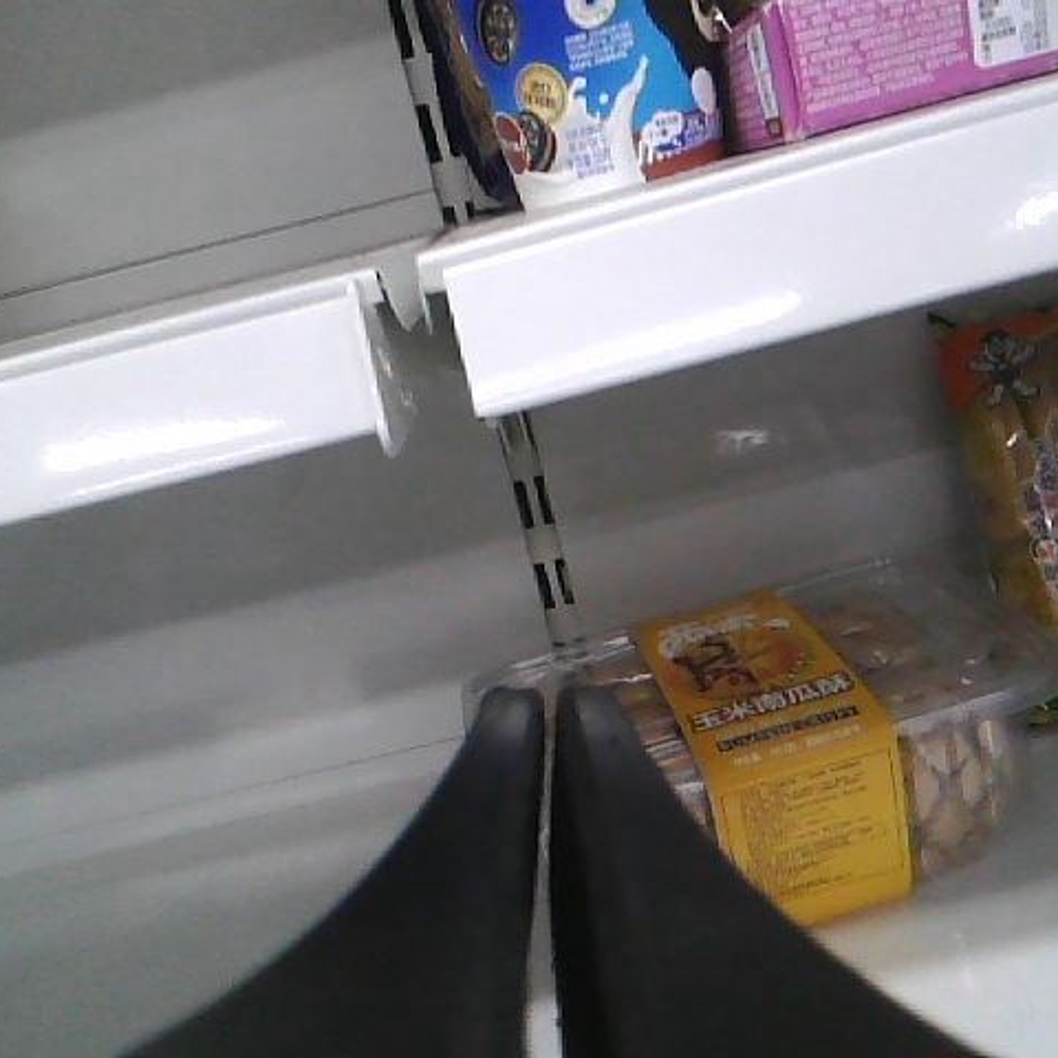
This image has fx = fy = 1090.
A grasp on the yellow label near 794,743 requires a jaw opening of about 69 mm.
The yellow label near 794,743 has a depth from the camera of 391 mm.
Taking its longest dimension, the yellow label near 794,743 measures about 145 mm.
